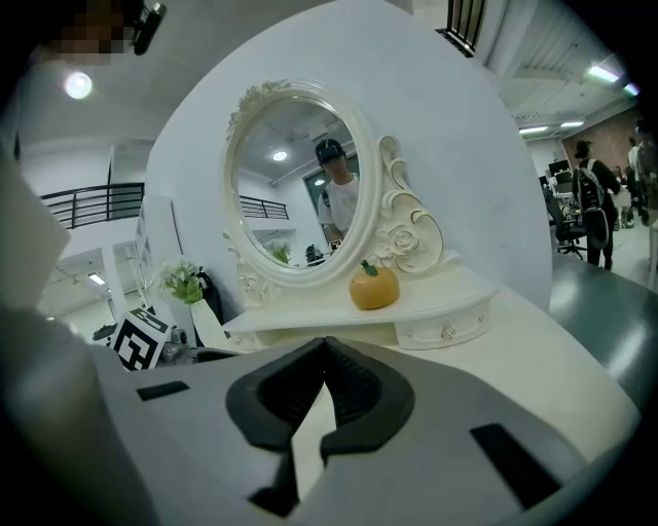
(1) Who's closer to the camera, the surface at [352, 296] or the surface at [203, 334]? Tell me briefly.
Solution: The surface at [352, 296] sits closer.
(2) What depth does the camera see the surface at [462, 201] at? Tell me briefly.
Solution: 0.268m, roughly.
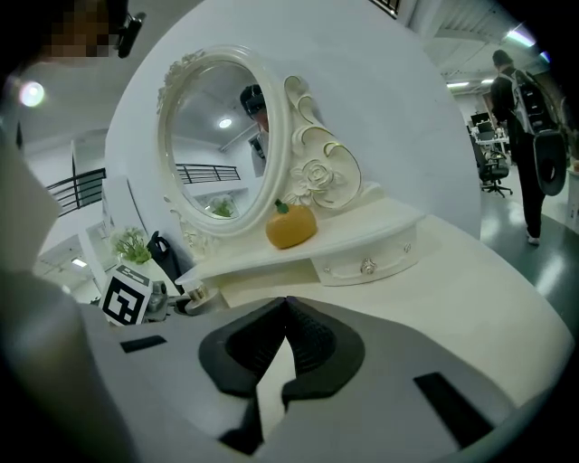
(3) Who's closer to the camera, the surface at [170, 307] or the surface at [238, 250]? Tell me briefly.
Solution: The surface at [170, 307] sits closer.
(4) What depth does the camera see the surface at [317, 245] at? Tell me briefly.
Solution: 0.208m, roughly.
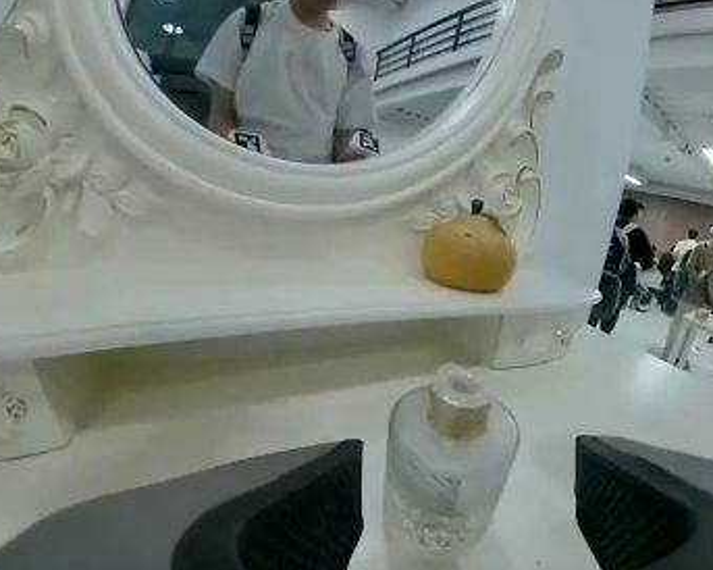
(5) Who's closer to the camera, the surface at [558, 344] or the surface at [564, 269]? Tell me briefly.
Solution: The surface at [558, 344] sits closer.
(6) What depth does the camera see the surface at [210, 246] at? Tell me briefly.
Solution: 0.281m, roughly.
